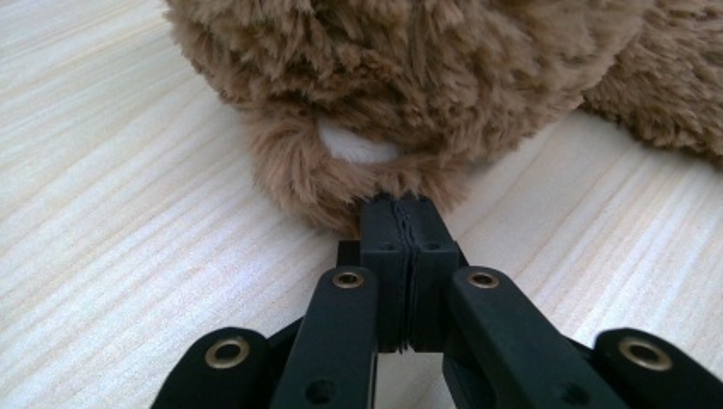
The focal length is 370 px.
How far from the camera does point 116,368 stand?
96 millimetres

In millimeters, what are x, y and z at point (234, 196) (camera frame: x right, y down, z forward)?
(-42, -2, 124)

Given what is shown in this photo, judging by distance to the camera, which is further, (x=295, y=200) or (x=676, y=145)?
(x=676, y=145)

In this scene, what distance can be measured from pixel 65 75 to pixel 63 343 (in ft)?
0.38

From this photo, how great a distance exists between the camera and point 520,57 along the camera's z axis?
8.1 centimetres

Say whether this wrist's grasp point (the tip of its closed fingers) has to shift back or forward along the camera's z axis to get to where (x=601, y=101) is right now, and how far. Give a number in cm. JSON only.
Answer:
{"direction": "forward", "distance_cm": 3.0}

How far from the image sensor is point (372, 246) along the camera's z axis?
7.8 centimetres

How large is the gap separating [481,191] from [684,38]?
88mm

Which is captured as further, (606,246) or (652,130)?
(652,130)

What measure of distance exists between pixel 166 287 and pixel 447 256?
0.08 meters

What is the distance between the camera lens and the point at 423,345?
0.08m

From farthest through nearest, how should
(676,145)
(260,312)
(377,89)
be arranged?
(676,145) > (260,312) > (377,89)

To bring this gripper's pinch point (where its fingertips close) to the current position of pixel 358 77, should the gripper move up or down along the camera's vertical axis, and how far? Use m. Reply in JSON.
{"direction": "up", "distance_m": 0.034}

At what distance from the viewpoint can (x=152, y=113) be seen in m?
0.14

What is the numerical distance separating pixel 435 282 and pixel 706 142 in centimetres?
12.7

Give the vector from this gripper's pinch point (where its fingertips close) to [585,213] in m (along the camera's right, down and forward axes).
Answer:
(0.063, -0.003, 0.007)

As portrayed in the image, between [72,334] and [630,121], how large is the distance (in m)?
0.20

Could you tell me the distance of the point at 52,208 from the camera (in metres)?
0.12

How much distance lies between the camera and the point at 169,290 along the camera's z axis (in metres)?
0.11

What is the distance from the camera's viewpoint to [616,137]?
0.14 metres

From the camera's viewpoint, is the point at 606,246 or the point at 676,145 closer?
the point at 606,246

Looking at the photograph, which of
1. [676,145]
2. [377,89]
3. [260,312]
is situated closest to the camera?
[377,89]

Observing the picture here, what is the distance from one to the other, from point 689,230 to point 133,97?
0.674 ft

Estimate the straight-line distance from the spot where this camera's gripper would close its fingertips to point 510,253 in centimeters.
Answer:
3.6

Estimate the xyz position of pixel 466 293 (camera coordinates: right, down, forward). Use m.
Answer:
(0.019, 0.016, 0.065)

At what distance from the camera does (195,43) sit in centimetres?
8.5

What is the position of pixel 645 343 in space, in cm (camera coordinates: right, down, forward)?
(4.3, 2.1, 5.5)
